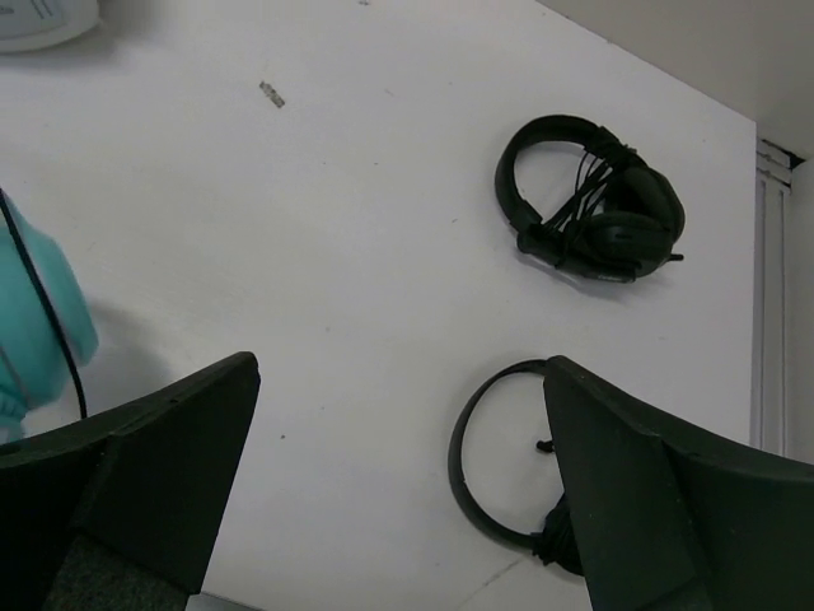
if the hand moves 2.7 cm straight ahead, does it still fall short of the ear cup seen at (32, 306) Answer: Yep.
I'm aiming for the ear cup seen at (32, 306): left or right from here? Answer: left
